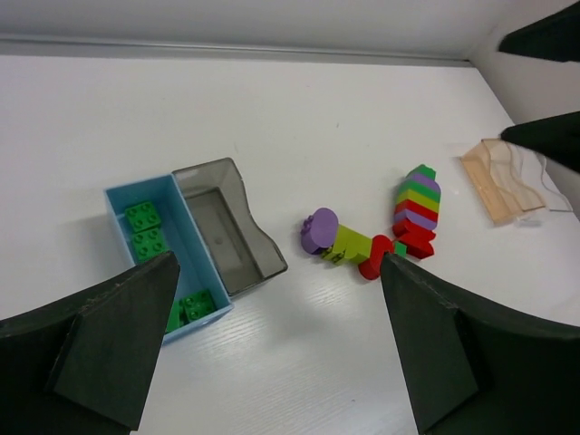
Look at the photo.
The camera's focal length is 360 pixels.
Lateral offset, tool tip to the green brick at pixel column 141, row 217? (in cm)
left 16.9 cm
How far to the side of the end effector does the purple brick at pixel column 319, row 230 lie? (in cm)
right 4.4 cm
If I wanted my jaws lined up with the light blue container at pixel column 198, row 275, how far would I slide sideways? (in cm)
left 10.7 cm
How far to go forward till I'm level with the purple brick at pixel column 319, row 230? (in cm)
22.1 cm
